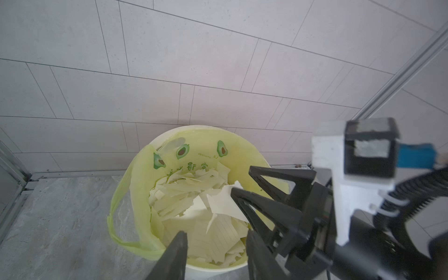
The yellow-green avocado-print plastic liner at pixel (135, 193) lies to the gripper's left.
